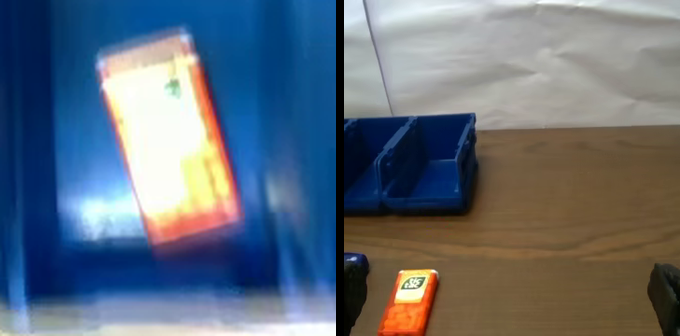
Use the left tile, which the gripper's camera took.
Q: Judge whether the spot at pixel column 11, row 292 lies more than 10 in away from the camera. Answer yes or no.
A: no
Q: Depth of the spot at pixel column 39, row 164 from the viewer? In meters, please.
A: Looks like 0.240 m.
